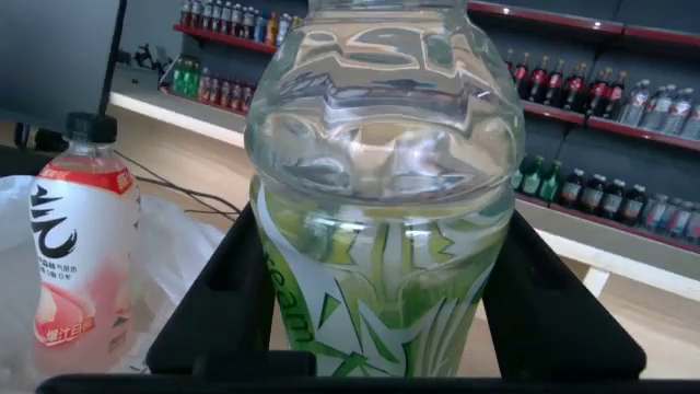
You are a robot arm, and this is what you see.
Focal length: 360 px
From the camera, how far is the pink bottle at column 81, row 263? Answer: 25.8 cm
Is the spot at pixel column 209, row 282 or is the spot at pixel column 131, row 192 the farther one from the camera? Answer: the spot at pixel column 131, row 192
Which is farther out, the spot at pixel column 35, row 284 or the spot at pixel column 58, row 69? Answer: the spot at pixel column 58, row 69
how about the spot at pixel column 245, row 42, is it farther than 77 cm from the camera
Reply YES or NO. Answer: YES
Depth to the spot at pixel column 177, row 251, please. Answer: 34.1 cm
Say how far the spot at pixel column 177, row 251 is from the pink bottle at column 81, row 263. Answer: 8.9 cm
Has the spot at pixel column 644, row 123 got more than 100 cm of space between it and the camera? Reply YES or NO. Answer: YES
